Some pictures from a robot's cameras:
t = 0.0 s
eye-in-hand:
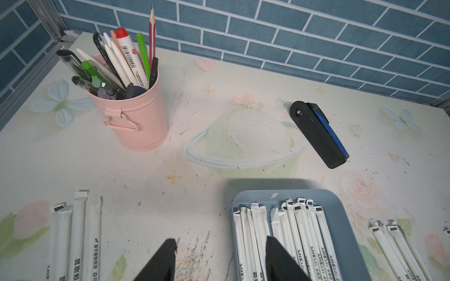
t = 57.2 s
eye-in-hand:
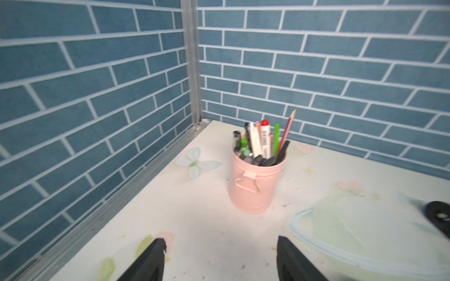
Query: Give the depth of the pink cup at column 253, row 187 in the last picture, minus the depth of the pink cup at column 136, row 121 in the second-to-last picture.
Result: 40mm
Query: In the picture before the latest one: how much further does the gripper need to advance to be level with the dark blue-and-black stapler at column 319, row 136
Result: Around 253mm
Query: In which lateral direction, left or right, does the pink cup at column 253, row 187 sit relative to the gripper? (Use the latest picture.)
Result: Right
